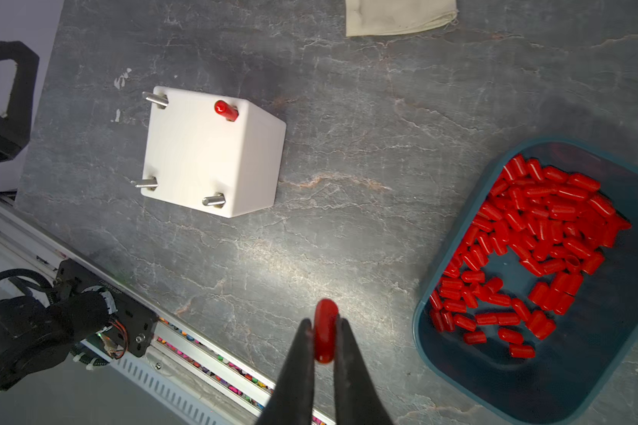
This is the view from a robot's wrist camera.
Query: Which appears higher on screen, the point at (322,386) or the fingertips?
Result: The fingertips.
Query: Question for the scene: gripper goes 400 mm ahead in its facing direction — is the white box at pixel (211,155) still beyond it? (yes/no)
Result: No.
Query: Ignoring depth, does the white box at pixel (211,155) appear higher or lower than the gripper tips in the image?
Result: Higher.
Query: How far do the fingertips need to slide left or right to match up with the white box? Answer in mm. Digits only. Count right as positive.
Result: -110
